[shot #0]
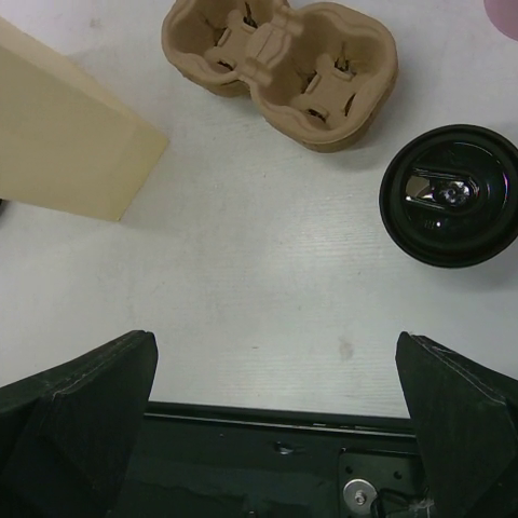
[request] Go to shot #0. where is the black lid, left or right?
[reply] right
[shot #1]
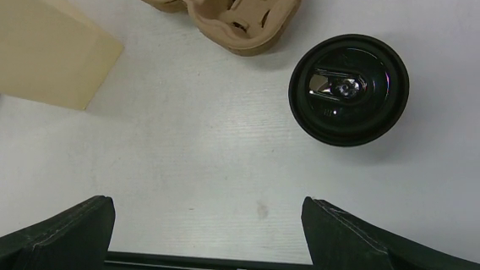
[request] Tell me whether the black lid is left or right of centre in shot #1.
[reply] right
